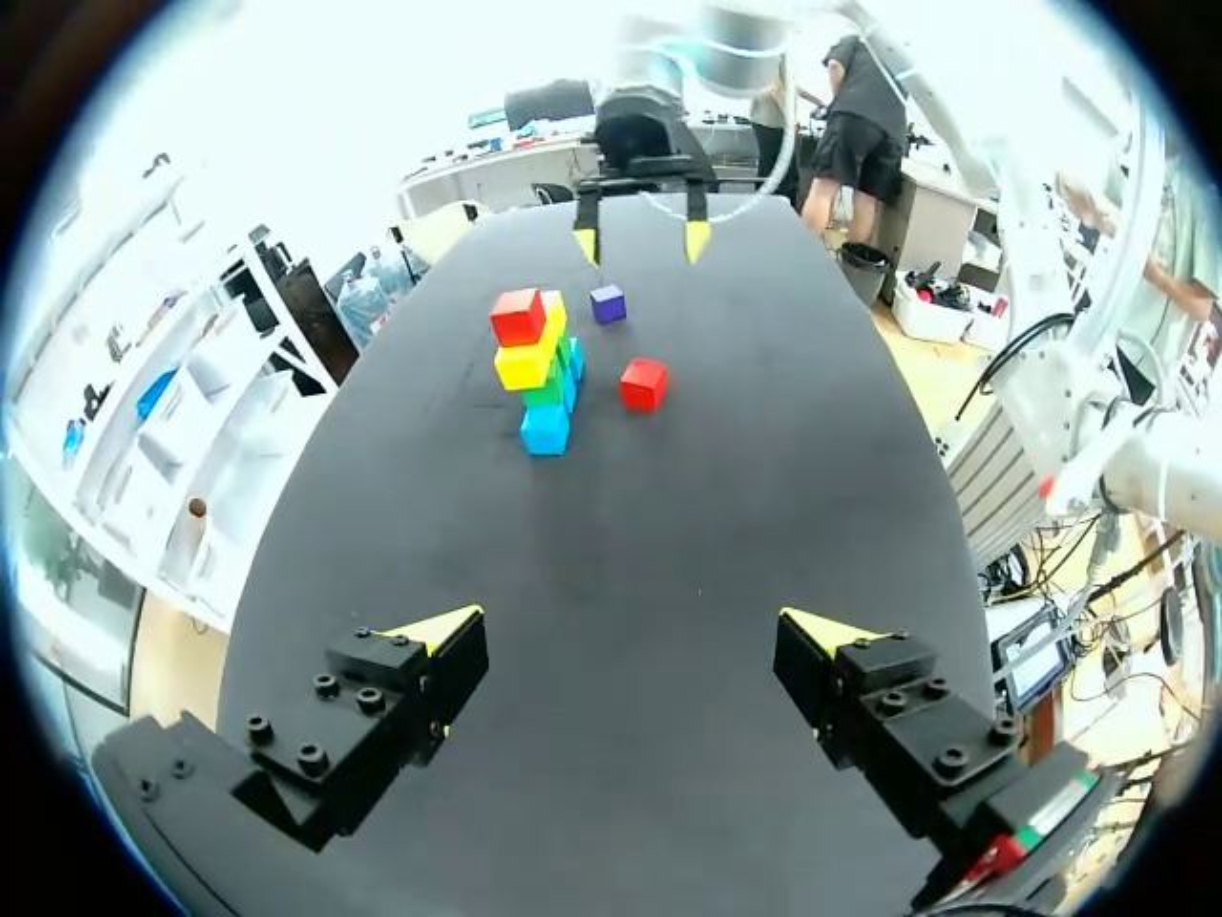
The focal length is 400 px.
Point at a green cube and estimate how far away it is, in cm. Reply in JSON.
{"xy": [545, 396], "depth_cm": 30.8}
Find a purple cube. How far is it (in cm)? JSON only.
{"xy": [608, 306], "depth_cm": 41.3}
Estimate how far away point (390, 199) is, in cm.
206.9
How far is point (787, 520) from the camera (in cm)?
27.2
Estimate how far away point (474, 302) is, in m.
0.504
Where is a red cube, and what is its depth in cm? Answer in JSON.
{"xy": [646, 377], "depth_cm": 32.7}
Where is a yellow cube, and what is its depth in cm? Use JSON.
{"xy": [520, 363], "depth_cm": 26.9}
